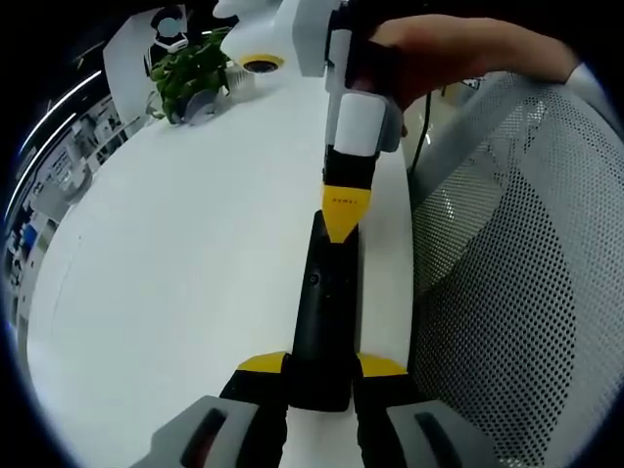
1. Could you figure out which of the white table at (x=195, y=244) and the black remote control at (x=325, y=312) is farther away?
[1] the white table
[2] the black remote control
1
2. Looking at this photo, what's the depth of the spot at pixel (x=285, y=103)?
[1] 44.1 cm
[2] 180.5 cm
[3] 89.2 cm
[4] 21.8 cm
1
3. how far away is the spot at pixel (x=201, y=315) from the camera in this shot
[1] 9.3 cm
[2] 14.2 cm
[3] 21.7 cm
2
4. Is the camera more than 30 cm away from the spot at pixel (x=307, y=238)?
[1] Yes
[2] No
2
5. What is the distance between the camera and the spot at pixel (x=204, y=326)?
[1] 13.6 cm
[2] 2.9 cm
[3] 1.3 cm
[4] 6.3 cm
1
